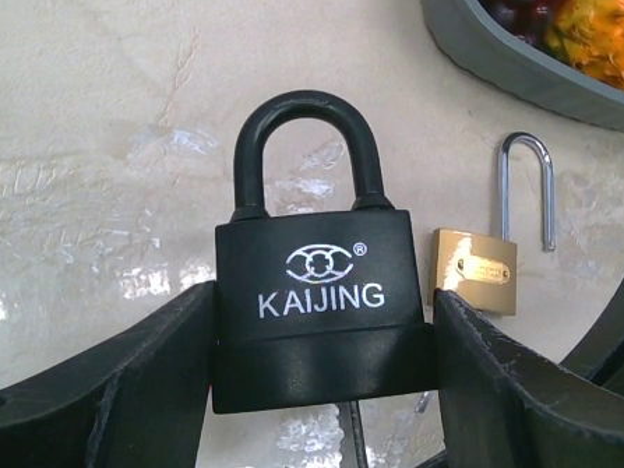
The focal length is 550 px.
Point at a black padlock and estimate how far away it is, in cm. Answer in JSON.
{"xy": [320, 315], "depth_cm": 13.4}
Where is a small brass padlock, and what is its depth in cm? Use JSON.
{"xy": [475, 266], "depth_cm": 32.2}
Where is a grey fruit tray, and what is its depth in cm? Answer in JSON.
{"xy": [462, 28], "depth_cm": 32.4}
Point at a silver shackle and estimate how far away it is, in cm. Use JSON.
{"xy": [521, 137], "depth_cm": 37.0}
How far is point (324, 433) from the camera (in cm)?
28.2
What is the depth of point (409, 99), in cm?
34.9
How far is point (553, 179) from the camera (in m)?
0.38
